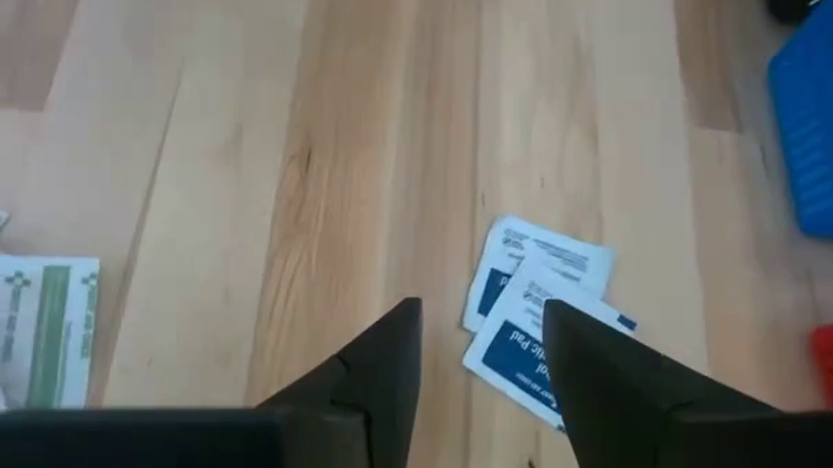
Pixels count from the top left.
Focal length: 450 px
distance, fingertips to the white packet at x=583, y=260 ... 8.5 cm
shift to point the gripper at the blue basket at x=824, y=70 ... right by 14.9 cm and up by 5.7 cm
tool tip to the blue basket at x=824, y=70 along axis ... 10.2 cm
